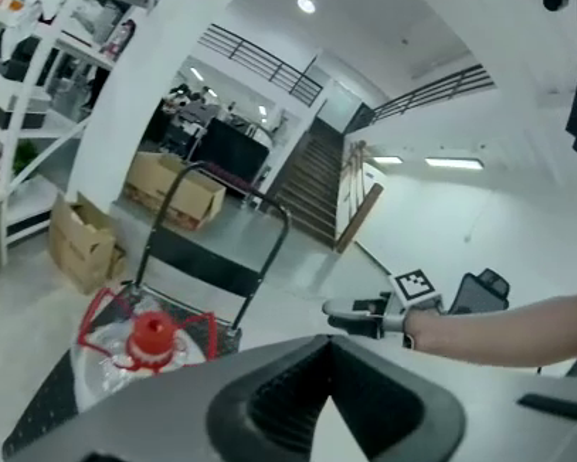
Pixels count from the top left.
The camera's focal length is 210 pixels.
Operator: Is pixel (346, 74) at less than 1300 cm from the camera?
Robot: yes
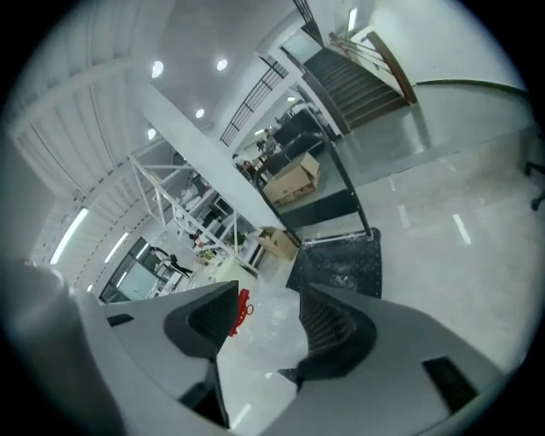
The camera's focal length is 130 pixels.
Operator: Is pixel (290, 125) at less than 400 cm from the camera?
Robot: yes
